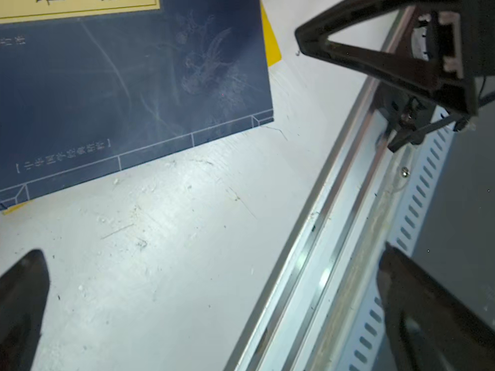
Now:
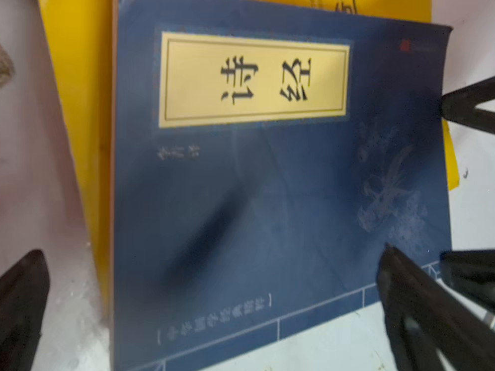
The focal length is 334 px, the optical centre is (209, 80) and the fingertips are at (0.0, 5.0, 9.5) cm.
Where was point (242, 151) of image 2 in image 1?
[64, 39]
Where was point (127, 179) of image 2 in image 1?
out of view
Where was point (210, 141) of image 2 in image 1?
[33, 33]
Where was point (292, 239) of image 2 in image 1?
[122, 100]
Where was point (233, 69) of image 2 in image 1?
out of view
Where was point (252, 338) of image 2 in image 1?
[98, 168]
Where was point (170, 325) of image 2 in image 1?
[25, 160]
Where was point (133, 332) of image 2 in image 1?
out of view
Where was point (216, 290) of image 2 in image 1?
[60, 136]
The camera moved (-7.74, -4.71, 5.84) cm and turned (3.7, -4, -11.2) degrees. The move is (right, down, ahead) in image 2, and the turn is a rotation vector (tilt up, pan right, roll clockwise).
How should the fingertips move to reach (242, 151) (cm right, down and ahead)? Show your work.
Match in image 1: (64, 39)
Lens distortion: small
Without the rotation = (64, 39) rotated by (-3.7, 4, 11.2) degrees = (100, 37)
Shift in x = 100 - 242 = -142 px
Pixels from centre = 100 - 209 = -109 px
Depth = (focal length * move right - pixels from centre * move ahead) / shift = (334 * (-7.74) - (-109) * 5.84) / (-142) = (-2585.16 - (-636.56)) / (-142) = -1948.6 / (-142) = 13.7 cm
Right of the camera: about 1.4 cm
Down from the camera: about 2.7 cm
From the fingertips = (right, down, depth) - fingertips = (1.4, 2.7, 13.7) - (0.0, 5.0, 9.5) = (1.4, -2.3, 4.2) cm
Between the fingers? no
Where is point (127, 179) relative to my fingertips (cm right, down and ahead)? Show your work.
Match in image 1: out of view, so can't triangulate
Depth: about 11.4 cm
Right of the camera: about -2.8 cm
Down from the camera: about 3.2 cm
From the fingertips = (right, down, depth) - fingertips = (-2.8, 3.2, 11.4) - (0.0, 5.0, 9.5) = (-2.8, -1.8, 1.9) cm
Between the fingers? no
